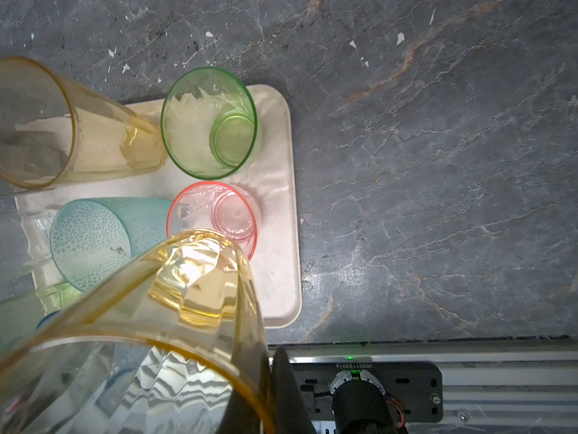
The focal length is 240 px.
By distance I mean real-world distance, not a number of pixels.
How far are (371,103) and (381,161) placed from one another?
0.059 metres

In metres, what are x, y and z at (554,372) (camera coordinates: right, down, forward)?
(0.298, 0.165, 0.304)

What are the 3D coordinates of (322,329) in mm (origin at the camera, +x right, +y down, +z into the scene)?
(41, 136, 316)

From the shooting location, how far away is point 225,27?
270mm

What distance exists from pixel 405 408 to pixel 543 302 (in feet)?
0.628

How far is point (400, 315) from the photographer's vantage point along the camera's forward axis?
308mm

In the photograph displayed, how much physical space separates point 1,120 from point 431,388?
1.584 feet

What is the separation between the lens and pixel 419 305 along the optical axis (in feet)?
1.001

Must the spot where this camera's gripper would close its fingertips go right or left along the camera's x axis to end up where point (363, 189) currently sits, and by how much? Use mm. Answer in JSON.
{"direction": "right", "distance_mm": 94}

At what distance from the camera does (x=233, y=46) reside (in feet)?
0.893

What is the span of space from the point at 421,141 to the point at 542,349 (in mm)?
260

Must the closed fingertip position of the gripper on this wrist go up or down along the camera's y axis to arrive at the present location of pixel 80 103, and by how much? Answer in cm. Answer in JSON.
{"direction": "up", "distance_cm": 12.6}

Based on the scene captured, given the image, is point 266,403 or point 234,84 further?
point 234,84

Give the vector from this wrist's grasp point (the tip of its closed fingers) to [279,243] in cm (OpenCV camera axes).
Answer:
(-0.4, -2.0, 20.5)

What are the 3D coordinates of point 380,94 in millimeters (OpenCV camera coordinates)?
(97, -124, 273)

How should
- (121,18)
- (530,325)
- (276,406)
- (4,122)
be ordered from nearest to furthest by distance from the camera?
(276,406)
(4,122)
(121,18)
(530,325)

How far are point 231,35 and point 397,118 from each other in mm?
204

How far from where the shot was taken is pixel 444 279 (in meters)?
0.299

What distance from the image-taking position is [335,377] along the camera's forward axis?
0.309 meters

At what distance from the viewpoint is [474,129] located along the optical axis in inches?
10.81

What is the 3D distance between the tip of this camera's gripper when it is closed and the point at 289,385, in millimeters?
25

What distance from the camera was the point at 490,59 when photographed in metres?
0.264

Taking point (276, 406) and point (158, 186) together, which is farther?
point (158, 186)

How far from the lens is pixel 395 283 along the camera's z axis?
303 mm

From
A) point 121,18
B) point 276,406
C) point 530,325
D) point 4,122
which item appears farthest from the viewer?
point 530,325

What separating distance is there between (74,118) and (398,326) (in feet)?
1.217

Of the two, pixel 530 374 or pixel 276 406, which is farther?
pixel 530 374
